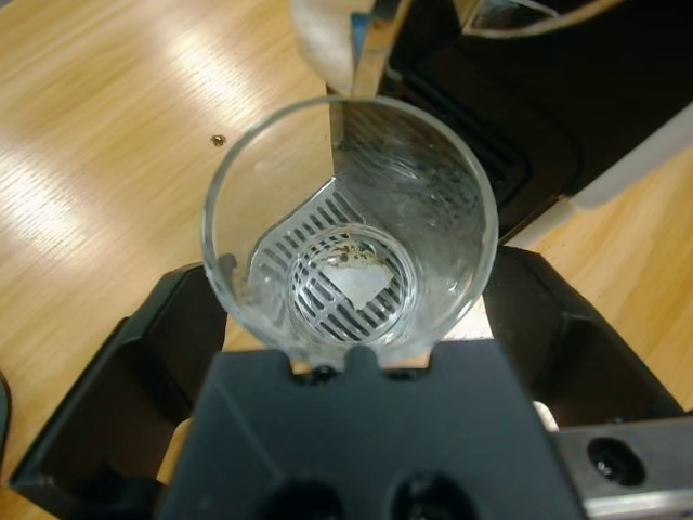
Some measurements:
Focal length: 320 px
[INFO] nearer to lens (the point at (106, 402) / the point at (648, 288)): The point at (106, 402)
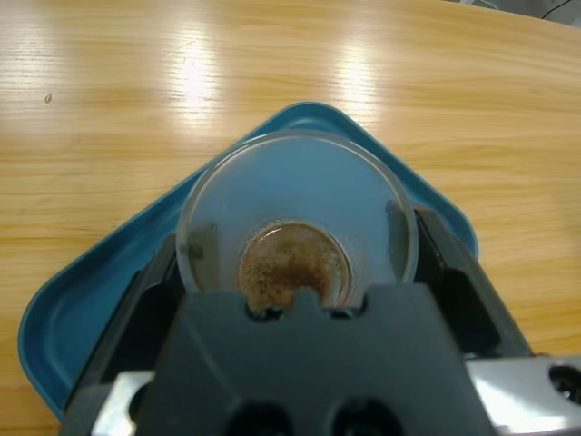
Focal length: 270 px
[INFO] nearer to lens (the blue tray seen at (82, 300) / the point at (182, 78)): The blue tray seen at (82, 300)
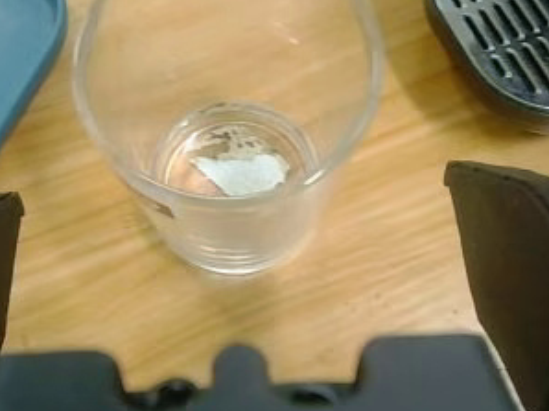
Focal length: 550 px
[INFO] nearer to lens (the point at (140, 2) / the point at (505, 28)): The point at (140, 2)
